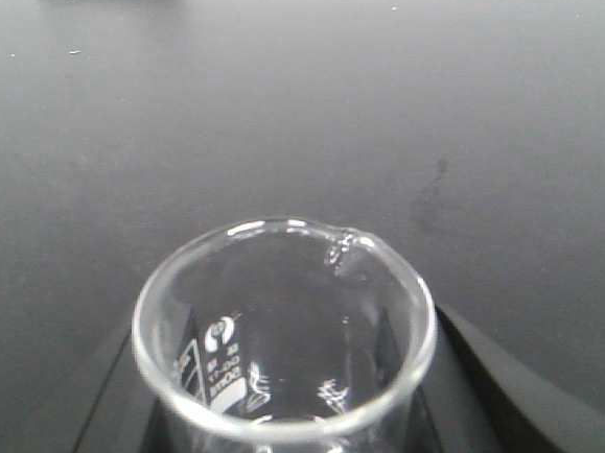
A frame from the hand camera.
Q: The surface at (488, 418) and the surface at (347, 300): which of them is farther from the lens?
A: the surface at (347, 300)
Q: The surface at (300, 173) to the surface at (451, 377), how far, in inches?
A: 7.1 inches
Q: I'm trying to tell which is farther from the camera, the surface at (468, 372) or the surface at (152, 150).
A: the surface at (152, 150)
Q: Give me the range from the camera to the surface at (300, 173). Give it in inches.
A: 10.3 inches
